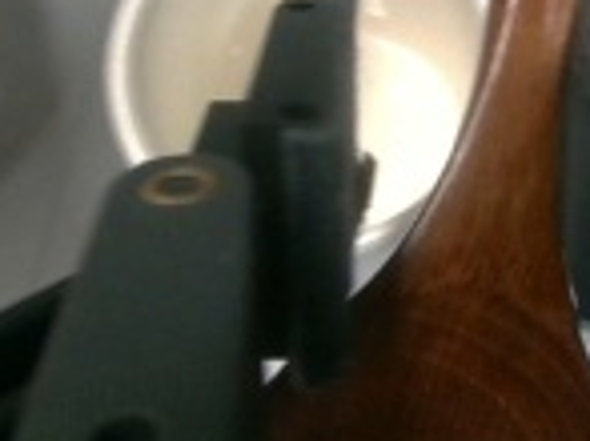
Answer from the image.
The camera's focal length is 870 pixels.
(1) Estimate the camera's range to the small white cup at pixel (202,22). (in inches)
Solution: 5.9 in
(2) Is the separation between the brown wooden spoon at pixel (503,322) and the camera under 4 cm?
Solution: nope
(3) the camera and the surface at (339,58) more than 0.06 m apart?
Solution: yep
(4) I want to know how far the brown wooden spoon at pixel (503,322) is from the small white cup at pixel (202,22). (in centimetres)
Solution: 8.7 cm
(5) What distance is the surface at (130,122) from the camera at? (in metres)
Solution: 0.138 m
